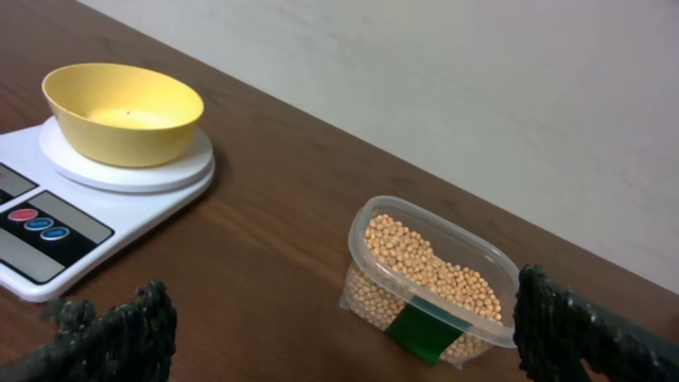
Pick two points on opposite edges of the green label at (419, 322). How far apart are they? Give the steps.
True size ~ 4.4 cm
Endpoints: (403, 309), (448, 345)
Size in pixels = sqrt((448 - 403)**2 + (345 - 309)**2) = 58 px
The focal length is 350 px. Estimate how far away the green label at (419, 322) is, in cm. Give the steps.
Distance from the camera = focal length * true size / size in pixels = 350 * 4.4 / 58 = 26.6 cm
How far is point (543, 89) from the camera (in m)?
0.501
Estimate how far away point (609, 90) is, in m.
0.478
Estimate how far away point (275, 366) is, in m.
0.239
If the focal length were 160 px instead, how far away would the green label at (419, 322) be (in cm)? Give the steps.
Distance from the camera = focal length * true size / size in pixels = 160 * 4.4 / 58 = 12.1 cm
